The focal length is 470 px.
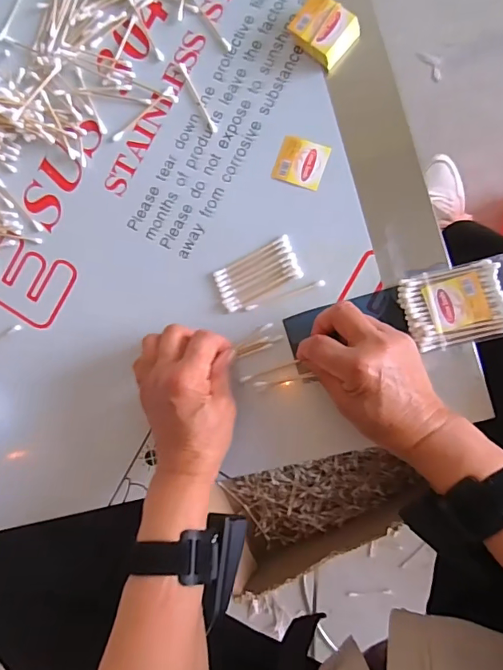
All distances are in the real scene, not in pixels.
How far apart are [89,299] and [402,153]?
0.312 metres

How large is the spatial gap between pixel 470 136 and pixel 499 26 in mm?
207

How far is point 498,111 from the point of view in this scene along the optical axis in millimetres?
824

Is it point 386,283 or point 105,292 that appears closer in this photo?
point 386,283

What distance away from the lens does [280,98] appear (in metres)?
0.418

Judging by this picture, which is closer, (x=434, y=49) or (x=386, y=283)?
(x=386, y=283)

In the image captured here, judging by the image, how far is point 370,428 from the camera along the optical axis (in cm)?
34.3

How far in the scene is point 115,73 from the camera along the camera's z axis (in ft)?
1.452

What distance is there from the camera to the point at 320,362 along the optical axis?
34.9 centimetres

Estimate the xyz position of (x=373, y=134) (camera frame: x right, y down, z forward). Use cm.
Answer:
(10.6, -17.4, 40.4)

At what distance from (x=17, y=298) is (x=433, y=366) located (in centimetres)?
38.6

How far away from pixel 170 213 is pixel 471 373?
0.977 feet

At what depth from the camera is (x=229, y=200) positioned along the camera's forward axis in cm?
42.5

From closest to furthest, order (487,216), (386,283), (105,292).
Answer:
(386,283) < (105,292) < (487,216)

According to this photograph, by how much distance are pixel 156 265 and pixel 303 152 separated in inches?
6.57

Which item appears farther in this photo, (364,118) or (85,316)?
(85,316)

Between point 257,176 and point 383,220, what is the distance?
0.390 ft

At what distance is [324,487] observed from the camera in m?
0.787

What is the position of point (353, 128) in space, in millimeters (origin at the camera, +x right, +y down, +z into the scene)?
(89, -181, 408)

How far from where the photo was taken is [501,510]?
0.294 m

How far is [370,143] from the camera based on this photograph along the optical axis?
405mm

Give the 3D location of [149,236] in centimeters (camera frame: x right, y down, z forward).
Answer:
(-9.5, -9.1, 43.5)

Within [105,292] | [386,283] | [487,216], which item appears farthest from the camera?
[487,216]
